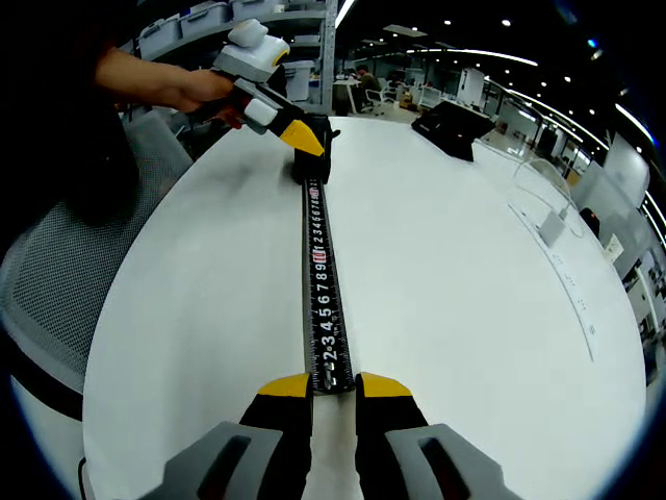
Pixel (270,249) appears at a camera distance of 7.5 inches.
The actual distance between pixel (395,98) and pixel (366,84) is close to 57.9 inches.
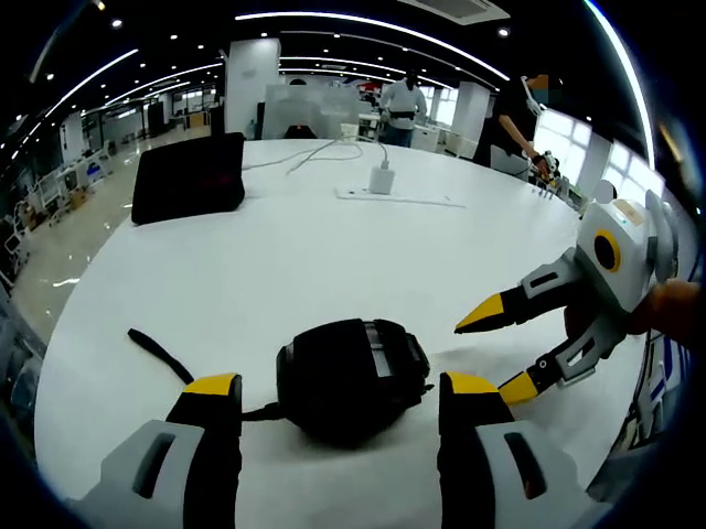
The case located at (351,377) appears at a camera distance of 3.7 inches.
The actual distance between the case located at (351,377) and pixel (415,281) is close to 7.6 inches.
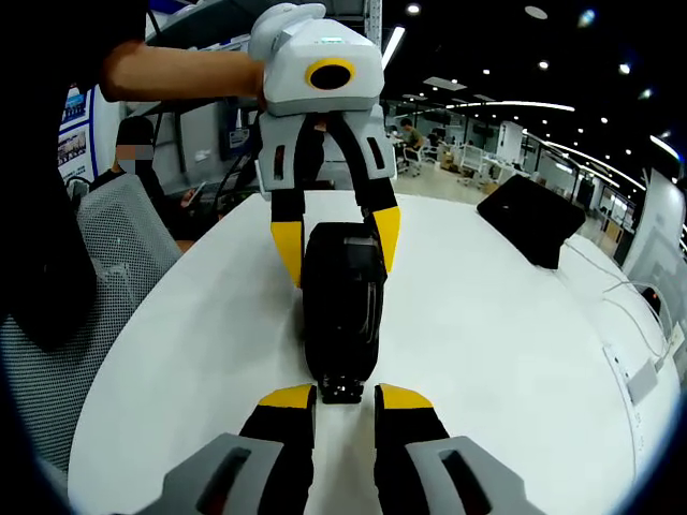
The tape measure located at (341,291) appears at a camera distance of 4.3 inches.
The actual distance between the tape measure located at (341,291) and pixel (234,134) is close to 95.6 inches.
